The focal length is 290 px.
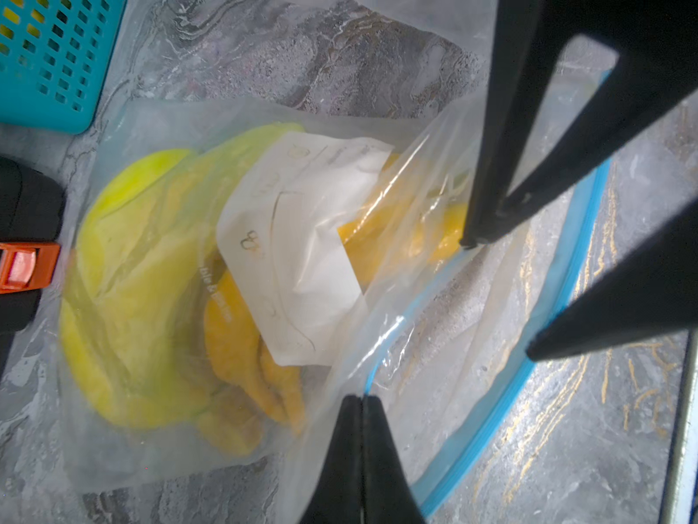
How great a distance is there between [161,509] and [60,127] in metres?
0.298

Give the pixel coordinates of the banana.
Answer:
[132, 281]

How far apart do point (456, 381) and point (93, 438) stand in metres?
0.292

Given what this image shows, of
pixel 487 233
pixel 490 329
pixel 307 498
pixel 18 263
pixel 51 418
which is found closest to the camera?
pixel 487 233

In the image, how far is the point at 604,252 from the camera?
0.176 meters

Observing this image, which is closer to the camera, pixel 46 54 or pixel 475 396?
pixel 475 396

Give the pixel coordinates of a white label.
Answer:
(296,218)

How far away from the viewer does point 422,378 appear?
0.197 metres

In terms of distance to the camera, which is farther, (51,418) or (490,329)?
(51,418)

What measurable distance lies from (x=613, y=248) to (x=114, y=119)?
1.308 feet

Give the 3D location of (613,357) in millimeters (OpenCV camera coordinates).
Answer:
(163, 55, 174)

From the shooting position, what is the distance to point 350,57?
216 millimetres

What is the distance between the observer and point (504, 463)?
0.187m

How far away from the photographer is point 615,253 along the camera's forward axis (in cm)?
17.4

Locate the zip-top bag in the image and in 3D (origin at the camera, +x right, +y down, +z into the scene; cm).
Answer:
[165, 122], at (-15.4, -11.1, 25.2)

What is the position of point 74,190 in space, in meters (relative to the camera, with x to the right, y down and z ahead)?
(-0.244, -0.060, 0.273)

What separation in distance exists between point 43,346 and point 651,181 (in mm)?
479

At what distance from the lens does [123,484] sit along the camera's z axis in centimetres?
25.0

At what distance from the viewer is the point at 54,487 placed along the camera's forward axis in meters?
0.265

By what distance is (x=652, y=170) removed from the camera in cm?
17.1
